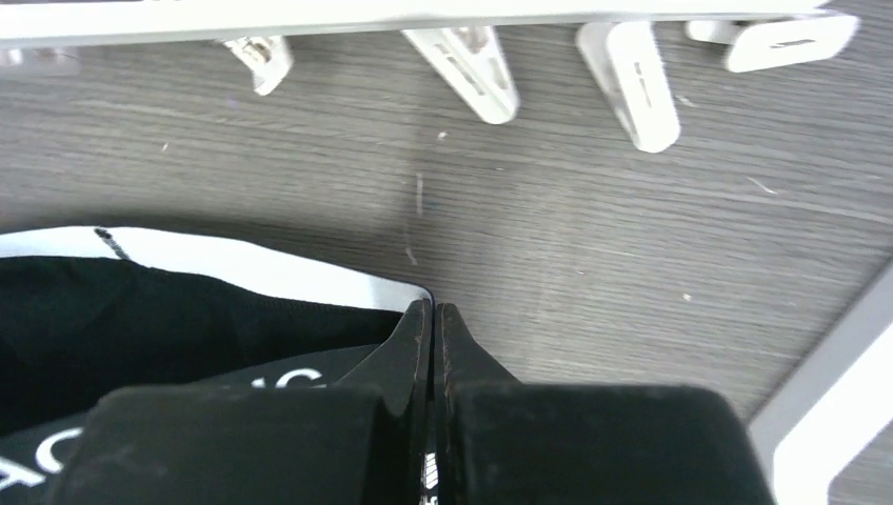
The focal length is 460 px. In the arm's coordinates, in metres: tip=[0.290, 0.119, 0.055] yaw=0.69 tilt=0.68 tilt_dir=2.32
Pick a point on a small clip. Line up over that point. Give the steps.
Small clip: at (618, 46)
Spot straight below the gripper: (438, 279)
Error right in the image ≈ 0.061 m
Error up in the image ≈ 0.086 m
Image right, in the arm's axes = (cos(yaw), sin(yaw)) = (cos(0.69), sin(0.69)) = (0.771, 0.637)
Image up, in the arm's axes = (-sin(yaw), cos(yaw)) = (-0.637, 0.771)
Move = error right · image right + error up · image up = 0.061 · (0.771, 0.637) + 0.086 · (-0.637, 0.771) = (-0.008, 0.105) m
Target = tip + move = (0.290, 0.119) + (-0.008, 0.105) = (0.282, 0.224) m
Distance to move = √((-0.008)² + 0.105²) = 0.105 m
Already lined up (within 0.02 m)? 0.105 ≥ 0.02, so no
